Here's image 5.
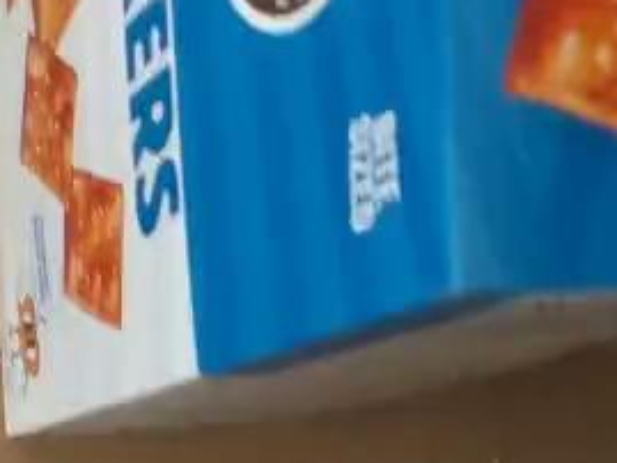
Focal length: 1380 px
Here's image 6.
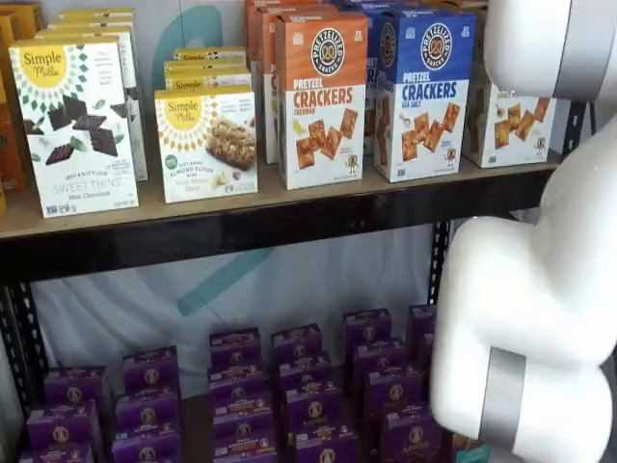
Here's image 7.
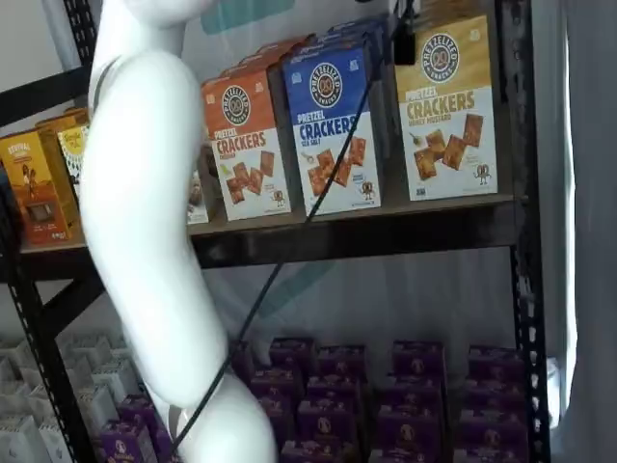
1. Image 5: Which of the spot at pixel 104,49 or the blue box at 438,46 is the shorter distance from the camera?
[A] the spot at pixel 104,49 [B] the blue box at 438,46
B
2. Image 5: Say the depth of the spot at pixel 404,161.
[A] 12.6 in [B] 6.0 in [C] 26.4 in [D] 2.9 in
B
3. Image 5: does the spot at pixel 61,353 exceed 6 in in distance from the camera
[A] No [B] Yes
B
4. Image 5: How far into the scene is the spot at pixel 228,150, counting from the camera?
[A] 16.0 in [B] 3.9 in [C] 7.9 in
C
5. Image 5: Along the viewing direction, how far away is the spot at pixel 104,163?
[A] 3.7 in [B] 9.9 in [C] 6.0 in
B
